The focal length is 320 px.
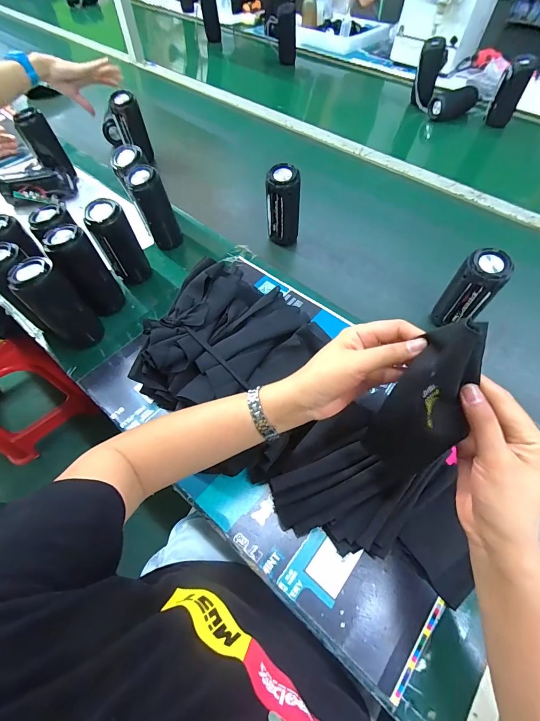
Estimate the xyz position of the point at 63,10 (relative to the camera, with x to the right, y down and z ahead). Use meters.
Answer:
(-1.003, -1.694, 1.570)

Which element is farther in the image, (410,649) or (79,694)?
(410,649)

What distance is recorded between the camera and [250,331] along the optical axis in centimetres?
46.6

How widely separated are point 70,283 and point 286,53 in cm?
117.0

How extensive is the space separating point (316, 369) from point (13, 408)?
1.400 m

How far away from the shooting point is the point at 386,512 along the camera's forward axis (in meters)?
0.374

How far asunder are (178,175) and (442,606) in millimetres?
1012

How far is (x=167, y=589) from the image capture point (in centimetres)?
25.0

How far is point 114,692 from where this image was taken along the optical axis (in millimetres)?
153

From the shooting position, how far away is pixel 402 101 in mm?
1134

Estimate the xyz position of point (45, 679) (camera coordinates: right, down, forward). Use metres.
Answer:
(-0.098, 0.138, 0.140)

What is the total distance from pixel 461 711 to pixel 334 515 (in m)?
0.203

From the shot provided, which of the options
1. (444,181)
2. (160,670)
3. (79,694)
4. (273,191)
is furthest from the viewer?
(444,181)

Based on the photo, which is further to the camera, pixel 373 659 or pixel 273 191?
pixel 273 191

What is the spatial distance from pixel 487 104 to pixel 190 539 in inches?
52.97

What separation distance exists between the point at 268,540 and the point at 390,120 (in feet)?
4.682

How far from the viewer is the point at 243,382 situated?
42.8 cm

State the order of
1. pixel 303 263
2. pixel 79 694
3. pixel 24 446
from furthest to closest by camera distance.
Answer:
pixel 24 446 → pixel 303 263 → pixel 79 694

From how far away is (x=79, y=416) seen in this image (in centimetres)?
108.7

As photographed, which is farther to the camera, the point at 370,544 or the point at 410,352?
the point at 370,544

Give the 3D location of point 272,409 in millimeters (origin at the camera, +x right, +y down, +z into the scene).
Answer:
(3, 47, 315)

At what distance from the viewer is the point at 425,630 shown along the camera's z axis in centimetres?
34.8

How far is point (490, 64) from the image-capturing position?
3.288ft
